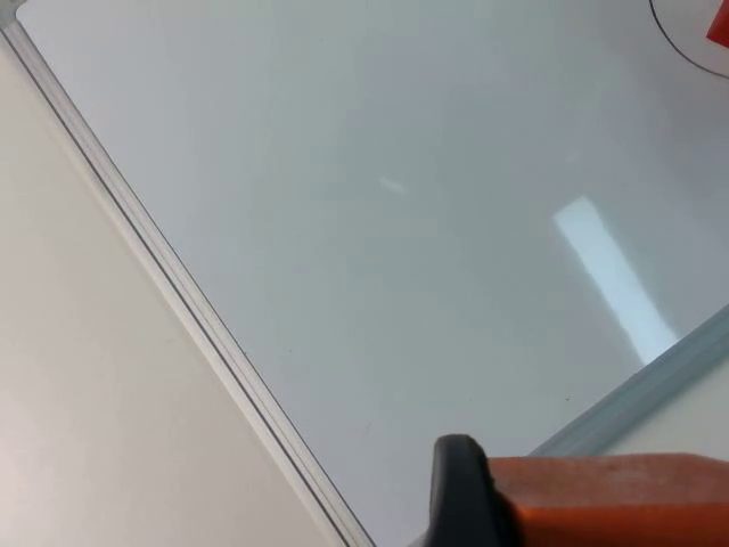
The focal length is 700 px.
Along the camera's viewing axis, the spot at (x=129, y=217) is thirty-eight centimetres out.
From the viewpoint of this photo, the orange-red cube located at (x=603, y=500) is ten centimetres away.
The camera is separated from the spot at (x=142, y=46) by forty centimetres.
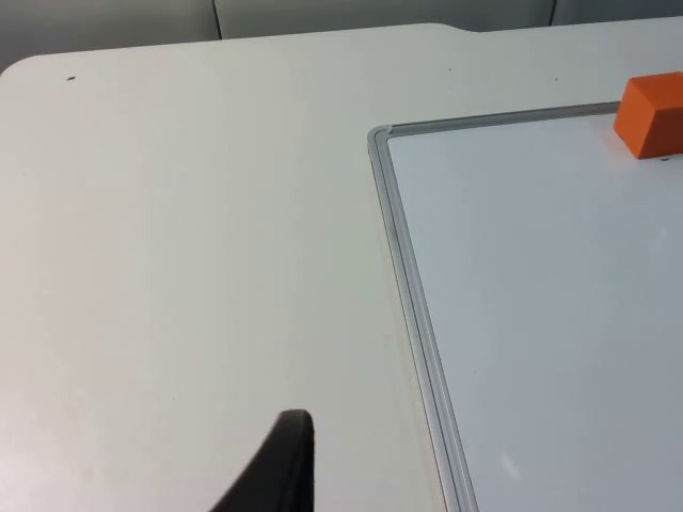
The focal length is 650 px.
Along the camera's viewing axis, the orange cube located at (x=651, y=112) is fifty-three centimetres out.
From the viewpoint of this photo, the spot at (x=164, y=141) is sixty-two centimetres away.
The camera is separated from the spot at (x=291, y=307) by forty-eight centimetres.
